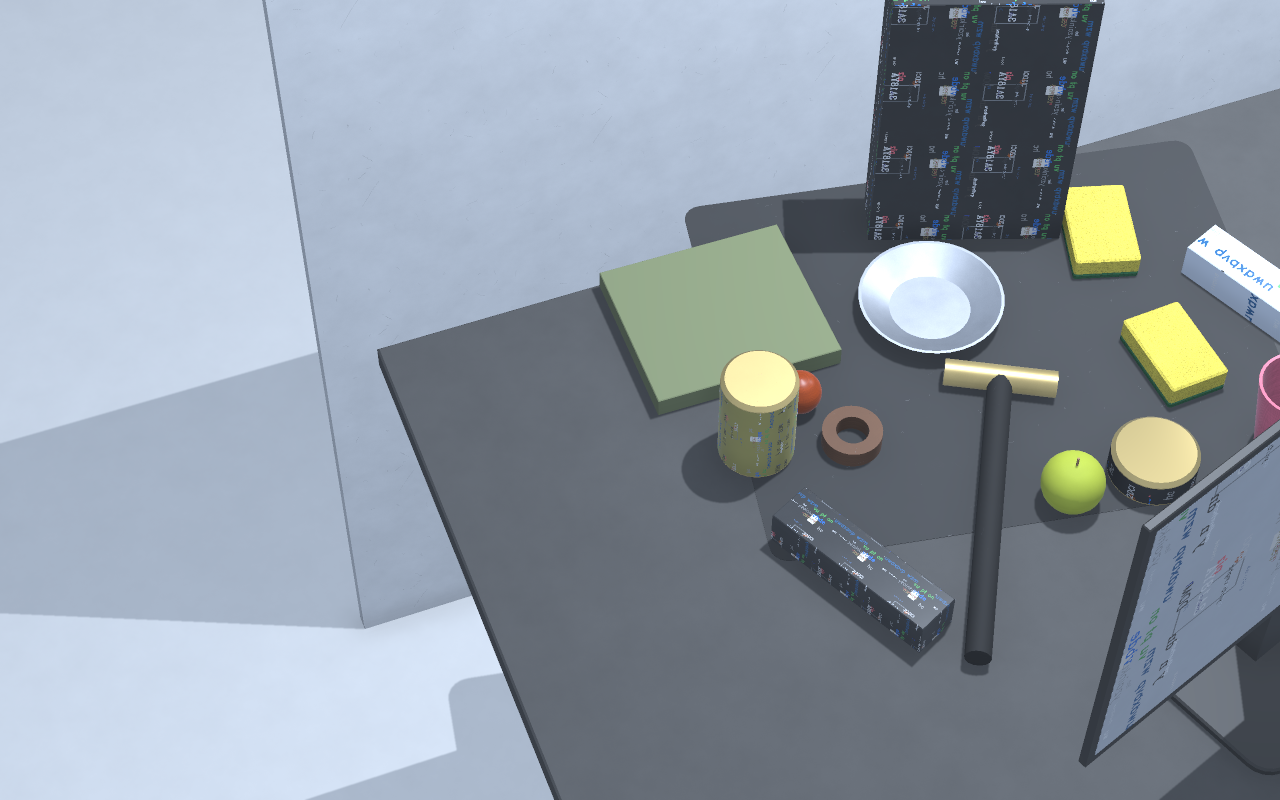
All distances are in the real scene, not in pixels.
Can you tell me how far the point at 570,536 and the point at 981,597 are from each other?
38.7 centimetres

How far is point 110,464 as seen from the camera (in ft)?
11.879

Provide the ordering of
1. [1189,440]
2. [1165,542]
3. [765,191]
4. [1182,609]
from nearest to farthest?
[1165,542], [1182,609], [1189,440], [765,191]

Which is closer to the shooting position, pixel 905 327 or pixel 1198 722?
pixel 1198 722

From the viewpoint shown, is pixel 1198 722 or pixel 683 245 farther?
pixel 683 245

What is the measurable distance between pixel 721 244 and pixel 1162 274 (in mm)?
449

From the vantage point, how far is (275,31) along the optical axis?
2.579 meters

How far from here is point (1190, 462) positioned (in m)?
2.442

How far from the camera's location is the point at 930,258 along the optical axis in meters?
2.624

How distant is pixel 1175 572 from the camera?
6.480 feet

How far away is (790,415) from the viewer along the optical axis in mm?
2414

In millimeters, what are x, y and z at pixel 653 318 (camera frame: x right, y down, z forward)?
(13, -81, 2564)

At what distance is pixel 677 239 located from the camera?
3.064m

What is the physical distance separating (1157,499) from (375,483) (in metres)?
1.125

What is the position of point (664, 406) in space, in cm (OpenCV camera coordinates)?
(2.4, 0.6, 251.1)

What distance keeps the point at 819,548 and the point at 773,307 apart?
30.2 centimetres

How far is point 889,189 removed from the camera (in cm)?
259.4
